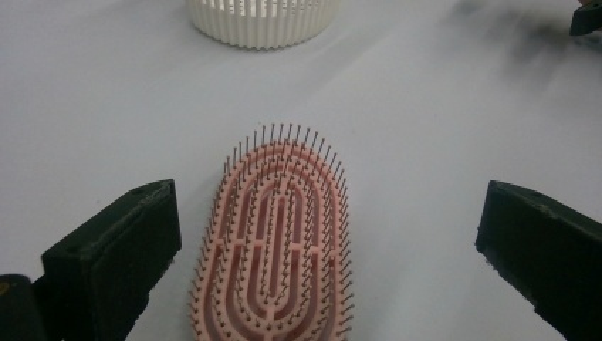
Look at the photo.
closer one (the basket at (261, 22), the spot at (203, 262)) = spot at (203, 262)
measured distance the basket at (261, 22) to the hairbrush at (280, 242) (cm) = 16.7
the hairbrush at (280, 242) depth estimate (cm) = 16.1
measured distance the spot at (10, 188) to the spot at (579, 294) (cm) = 24.1
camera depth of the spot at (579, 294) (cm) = 6.5
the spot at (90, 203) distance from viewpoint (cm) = 16.8
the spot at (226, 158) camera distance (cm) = 19.6
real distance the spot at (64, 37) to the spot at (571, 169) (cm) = 40.0
